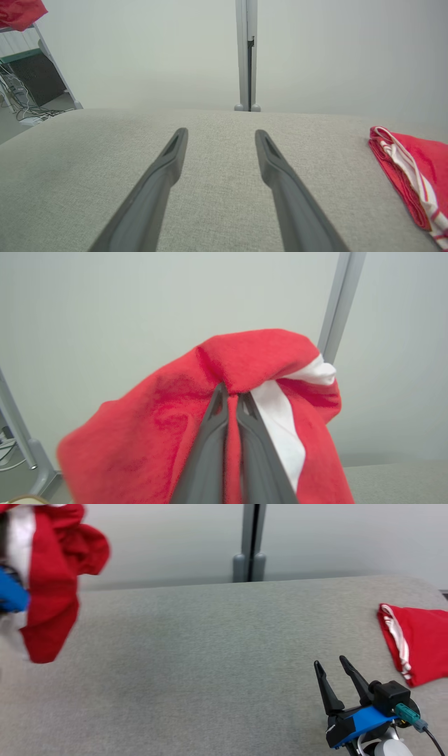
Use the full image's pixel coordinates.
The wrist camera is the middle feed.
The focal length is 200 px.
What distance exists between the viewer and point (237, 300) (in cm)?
55.3

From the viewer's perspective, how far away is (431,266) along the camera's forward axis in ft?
1.662

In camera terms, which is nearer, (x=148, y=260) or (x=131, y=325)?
(x=148, y=260)

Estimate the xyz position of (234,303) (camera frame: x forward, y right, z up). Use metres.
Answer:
(0.555, 0.028, 0.206)

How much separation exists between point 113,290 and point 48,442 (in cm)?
62.3

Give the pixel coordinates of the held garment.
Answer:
[137, 447]

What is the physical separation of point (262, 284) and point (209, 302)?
0.151 m

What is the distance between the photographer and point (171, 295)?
546mm

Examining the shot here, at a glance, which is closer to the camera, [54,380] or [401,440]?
[54,380]

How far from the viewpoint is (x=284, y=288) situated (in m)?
0.540

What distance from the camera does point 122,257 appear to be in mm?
505

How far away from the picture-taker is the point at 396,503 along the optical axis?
0.406m

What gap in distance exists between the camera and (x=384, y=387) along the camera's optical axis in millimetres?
674

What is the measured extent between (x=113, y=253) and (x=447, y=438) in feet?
4.567

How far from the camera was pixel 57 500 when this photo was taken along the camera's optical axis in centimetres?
76.3

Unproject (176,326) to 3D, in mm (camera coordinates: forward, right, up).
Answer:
(579, -133, 144)

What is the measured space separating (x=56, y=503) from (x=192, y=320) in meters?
0.835

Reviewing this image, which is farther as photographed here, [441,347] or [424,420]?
[424,420]
